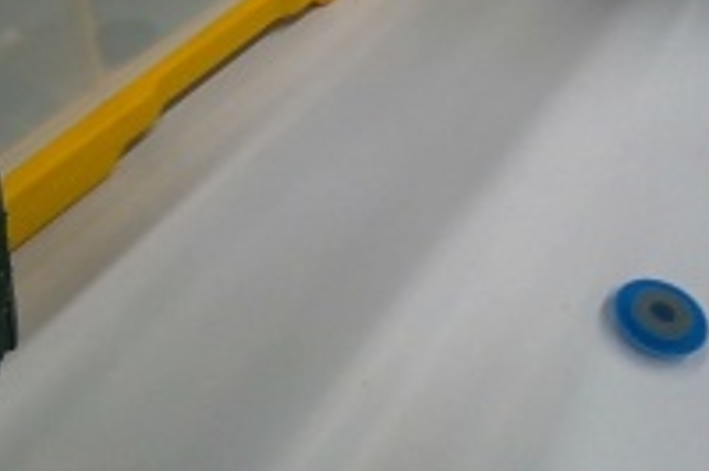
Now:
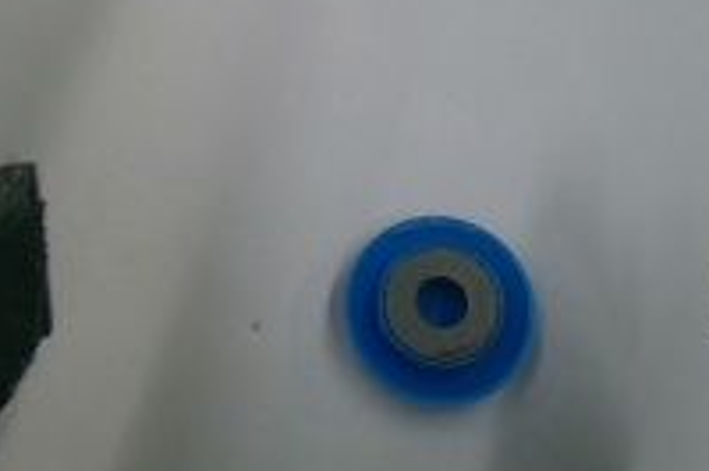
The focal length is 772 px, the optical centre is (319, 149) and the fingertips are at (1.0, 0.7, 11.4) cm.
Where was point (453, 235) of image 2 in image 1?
[671, 289]
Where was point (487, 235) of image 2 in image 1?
[689, 293]
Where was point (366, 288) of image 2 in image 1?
[626, 299]
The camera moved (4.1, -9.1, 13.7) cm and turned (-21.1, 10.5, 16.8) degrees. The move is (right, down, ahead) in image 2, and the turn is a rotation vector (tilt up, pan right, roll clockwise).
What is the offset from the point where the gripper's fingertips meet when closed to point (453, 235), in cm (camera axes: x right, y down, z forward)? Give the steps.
Same point in image 1: (671, 289)
Lens distortion: small
Corrected for the turn = (671, 289) rotated by (21.1, -10.5, -16.8) degrees = (501, -79)
Shift in y = -79 - 235 = -314 px
Pixels from centre = -79 - 149 = -228 px
Depth = (focal length * move down - pixels from centre * move ahead) / shift = (772 * (-9.1) - (-228) * 13.7) / (-314) = (-7025.2 - (-3123.6)) / (-314) = -3901.6 / (-314) = 12.4 cm
Right of the camera = (x - centre x) * depth / focal length = (453 - 319) * 12.4 / 772 = 2.2 cm
Down from the camera = (y - centre y) * depth / focal length = (235 - 149) * 12.4 / 772 = 1.4 cm
Offset = (right, down, depth) - fingertips = (2.2, 1.4, 12.4) - (1.0, 0.7, 11.4) = (1.2, 0.7, 1.0) cm
Would the fingertips close on that exact spot? maybe
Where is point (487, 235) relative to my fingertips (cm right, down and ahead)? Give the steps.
Same point in image 1: (689, 293)
Lens distortion: small
Corrected for the turn = (689, 293) rotated by (21.1, -10.5, -16.8) degrees = (517, -80)
Shift in y = -80 - 235 = -315 px
Pixels from centre = -80 - 149 = -229 px
Depth = (focal length * move down - pixels from centre * move ahead) / shift = (772 * (-9.1) - (-229) * 13.7) / (-315) = (-7025.2 - (-3137.3)) / (-315) = -3887.9 / (-315) = 12.3 cm
Right of the camera = (x - centre x) * depth / focal length = (487 - 319) * 12.3 / 772 = 2.7 cm
Down from the camera = (y - centre y) * depth / focal length = (235 - 149) * 12.3 / 772 = 1.4 cm
Offset = (right, down, depth) - fingertips = (2.7, 1.4, 12.3) - (1.0, 0.7, 11.4) = (1.7, 0.7, 0.9) cm
Would the fingertips close on that exact spot? maybe
